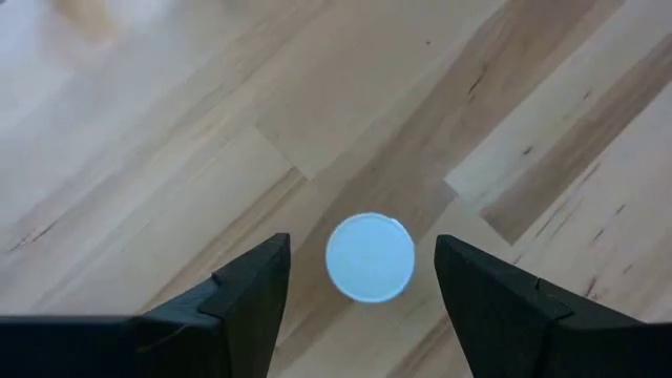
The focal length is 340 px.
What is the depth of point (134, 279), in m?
0.158
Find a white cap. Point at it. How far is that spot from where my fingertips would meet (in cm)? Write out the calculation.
Where the fingertips would meet: at (369, 251), depth ≈ 11.0 cm
White cap: at (370, 246), depth ≈ 9.9 cm
Forward = object depth - fingertip depth = 9.9 - 11.0 = -1.1 cm
Right of the fingertips ≈ -0.1 cm
Down from the fingertips ≈ -0.3 cm
Straight-line distance = √(forward² + right² + down²) = √((-1.1)² + (-0.1)² + (-0.3)²) = 1.1 cm
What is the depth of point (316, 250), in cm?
15.8
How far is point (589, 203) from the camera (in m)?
0.157
